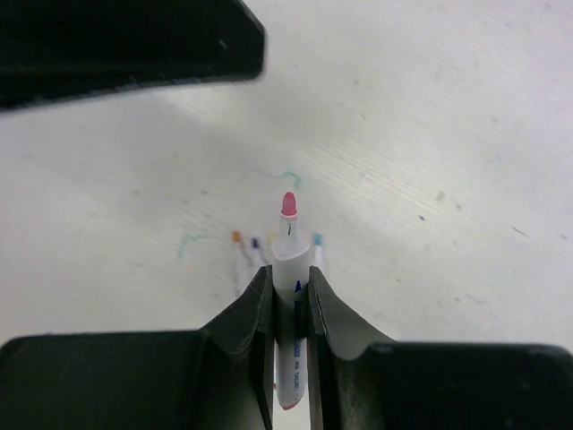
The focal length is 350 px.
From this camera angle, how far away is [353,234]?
25.6 cm

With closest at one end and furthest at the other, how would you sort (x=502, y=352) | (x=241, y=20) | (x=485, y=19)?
(x=502, y=352) < (x=241, y=20) < (x=485, y=19)

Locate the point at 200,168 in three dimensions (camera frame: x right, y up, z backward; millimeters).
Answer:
(-67, 38, -255)

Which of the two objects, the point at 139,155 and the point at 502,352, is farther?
the point at 139,155

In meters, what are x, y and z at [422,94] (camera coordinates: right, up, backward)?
(0.091, 0.090, -0.249)

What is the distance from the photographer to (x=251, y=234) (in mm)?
257

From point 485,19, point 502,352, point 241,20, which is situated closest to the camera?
point 502,352

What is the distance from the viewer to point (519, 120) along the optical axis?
9.78 inches

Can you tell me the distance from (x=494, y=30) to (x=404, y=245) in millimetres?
165

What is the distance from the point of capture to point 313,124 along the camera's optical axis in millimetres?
251

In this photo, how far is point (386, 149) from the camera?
252 mm

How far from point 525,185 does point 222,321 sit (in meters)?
0.248

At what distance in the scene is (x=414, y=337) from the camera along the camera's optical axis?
0.855 ft

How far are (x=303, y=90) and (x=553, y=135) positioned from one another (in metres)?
0.182

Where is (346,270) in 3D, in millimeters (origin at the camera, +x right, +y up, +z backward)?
(39, -36, -258)

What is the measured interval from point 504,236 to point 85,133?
1.034 ft

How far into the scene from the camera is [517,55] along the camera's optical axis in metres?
0.246

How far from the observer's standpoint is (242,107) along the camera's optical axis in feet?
0.826

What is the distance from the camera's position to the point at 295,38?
248 mm

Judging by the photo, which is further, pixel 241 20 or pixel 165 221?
pixel 165 221

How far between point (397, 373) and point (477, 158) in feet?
0.829

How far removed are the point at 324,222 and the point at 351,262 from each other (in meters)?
0.035
